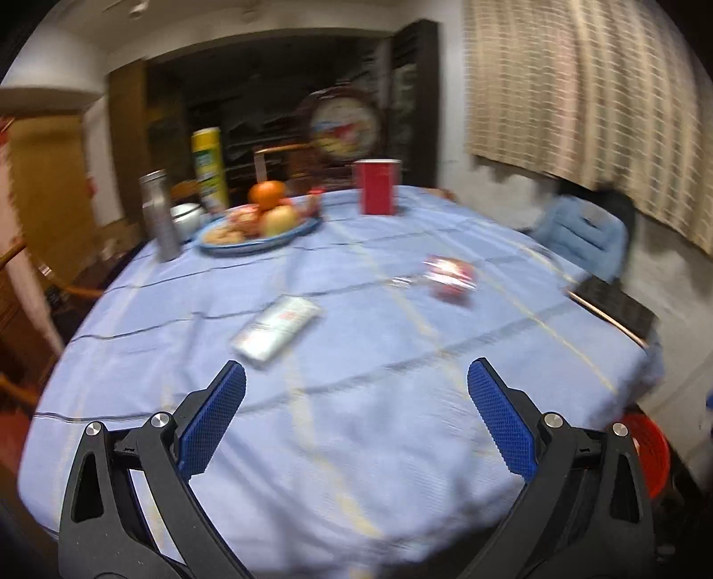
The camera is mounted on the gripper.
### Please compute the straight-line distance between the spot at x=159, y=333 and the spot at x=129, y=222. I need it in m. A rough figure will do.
2.3

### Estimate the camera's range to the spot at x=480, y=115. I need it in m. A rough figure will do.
1.2

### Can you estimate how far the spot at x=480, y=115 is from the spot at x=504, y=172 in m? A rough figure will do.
0.4

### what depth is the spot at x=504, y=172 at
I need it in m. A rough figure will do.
1.3

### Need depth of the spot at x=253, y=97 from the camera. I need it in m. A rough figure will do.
3.7

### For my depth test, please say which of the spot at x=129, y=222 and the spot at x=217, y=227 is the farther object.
spot at x=129, y=222

